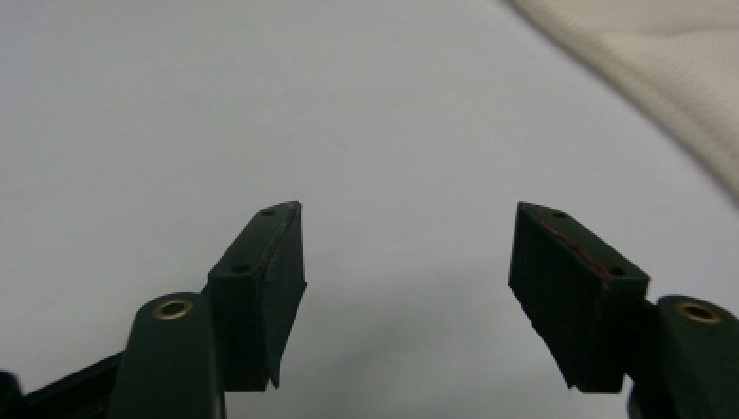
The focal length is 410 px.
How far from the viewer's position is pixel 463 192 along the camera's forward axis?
0.587 feet

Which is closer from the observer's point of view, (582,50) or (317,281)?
(317,281)

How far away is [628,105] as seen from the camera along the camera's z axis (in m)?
0.241

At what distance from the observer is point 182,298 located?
68 millimetres

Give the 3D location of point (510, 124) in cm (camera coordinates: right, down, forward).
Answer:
(7.4, -4.5, 21.7)

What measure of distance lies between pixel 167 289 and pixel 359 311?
63 mm

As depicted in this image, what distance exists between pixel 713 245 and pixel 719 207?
0.028 m

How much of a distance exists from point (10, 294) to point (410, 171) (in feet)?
0.488

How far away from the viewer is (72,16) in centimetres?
24.2

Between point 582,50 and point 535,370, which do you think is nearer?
point 535,370

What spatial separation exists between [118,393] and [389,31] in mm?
265

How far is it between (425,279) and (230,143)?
4.15 inches

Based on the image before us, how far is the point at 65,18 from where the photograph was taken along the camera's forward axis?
240mm

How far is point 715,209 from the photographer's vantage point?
18.8 centimetres

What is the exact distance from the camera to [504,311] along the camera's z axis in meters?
0.142

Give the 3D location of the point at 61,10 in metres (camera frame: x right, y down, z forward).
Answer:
(-0.184, -0.119, 0.245)

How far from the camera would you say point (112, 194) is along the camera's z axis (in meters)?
0.158

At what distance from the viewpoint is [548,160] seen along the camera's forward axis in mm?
200

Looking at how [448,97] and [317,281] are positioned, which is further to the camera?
[448,97]

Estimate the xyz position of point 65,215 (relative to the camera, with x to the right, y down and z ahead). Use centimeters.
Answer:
(-11.1, 0.2, 14.9)

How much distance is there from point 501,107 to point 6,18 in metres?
0.283
